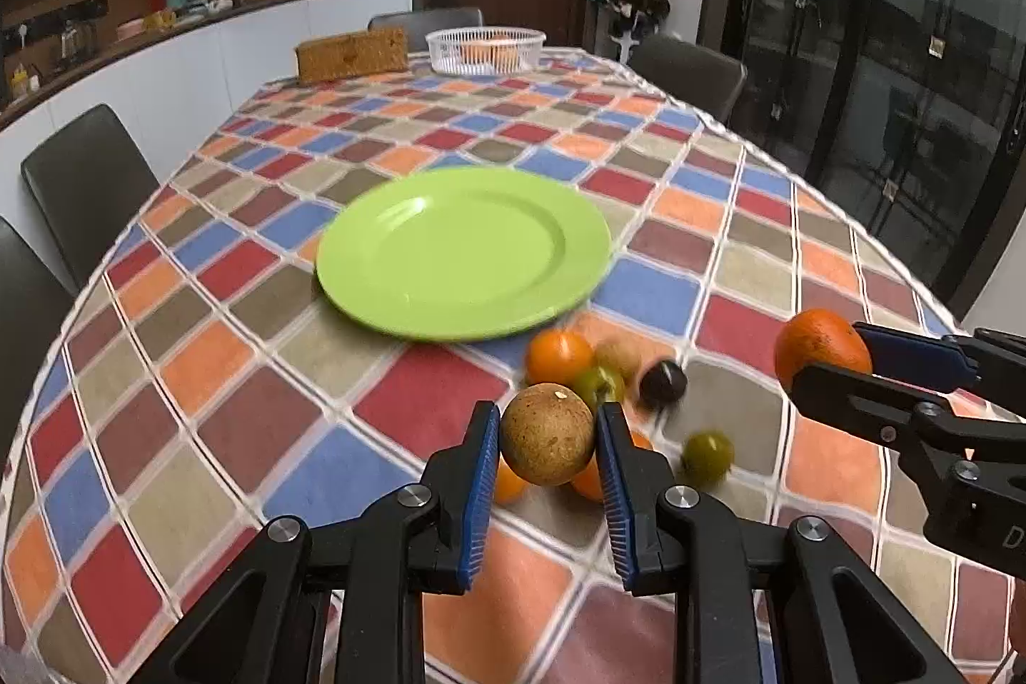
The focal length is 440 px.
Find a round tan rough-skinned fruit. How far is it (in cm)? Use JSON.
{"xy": [545, 425], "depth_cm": 10.8}
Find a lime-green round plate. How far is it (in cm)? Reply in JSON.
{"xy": [463, 251], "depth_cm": 32.8}
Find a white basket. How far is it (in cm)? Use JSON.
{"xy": [458, 51], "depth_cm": 75.3}
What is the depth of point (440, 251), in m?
0.33
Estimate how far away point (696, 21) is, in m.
1.66
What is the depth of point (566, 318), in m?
0.29
